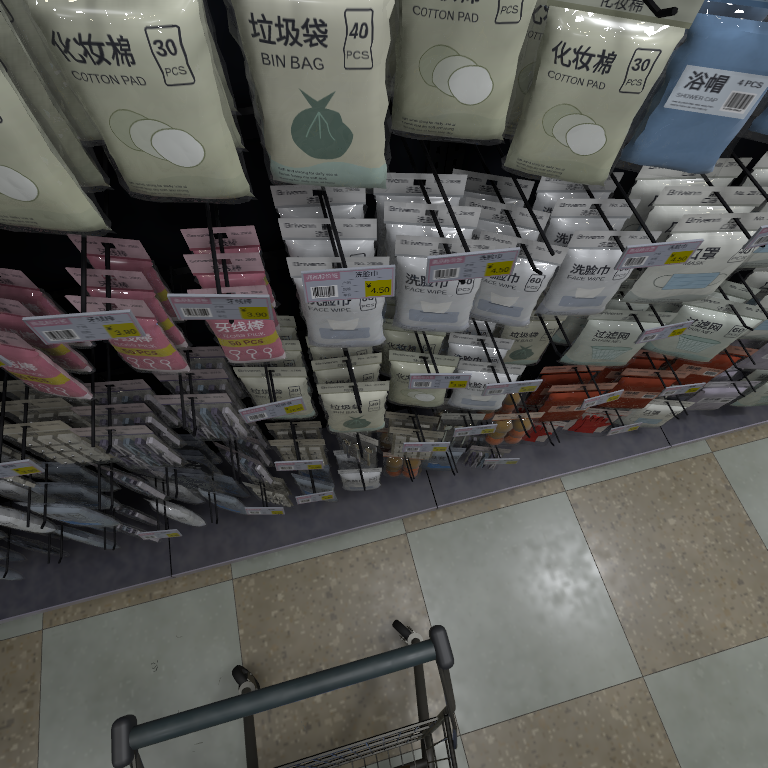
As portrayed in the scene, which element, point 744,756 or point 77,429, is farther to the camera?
point 744,756

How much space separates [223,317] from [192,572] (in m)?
1.29

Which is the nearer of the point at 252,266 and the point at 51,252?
the point at 252,266

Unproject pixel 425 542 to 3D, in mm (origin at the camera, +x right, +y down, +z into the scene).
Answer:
(141, 540, 1681)

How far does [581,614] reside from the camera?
1.59m

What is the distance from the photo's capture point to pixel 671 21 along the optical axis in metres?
0.41

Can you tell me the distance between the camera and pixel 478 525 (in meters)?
1.71

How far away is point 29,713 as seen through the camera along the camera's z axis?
1452 mm

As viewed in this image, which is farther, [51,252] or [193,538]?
[193,538]

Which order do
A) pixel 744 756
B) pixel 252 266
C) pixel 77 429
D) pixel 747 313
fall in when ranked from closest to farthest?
pixel 252 266
pixel 77 429
pixel 747 313
pixel 744 756

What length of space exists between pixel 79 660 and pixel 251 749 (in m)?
0.69

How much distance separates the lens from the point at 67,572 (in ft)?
4.94

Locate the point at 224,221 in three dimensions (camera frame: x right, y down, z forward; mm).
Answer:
(-266, -271, 824)

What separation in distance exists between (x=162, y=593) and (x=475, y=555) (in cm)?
103.3

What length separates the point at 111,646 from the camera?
1.53m

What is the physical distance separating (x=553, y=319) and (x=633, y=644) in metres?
1.21

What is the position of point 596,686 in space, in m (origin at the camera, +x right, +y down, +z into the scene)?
(0.648, 0.923, 1.506)

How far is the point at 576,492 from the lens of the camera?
1764 millimetres

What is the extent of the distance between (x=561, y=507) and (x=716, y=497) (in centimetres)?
56.4

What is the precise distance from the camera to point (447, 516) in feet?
5.64

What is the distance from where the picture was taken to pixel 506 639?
1557 millimetres

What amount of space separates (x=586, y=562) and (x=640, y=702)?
1.345 ft

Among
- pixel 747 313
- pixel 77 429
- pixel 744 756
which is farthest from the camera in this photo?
pixel 744 756
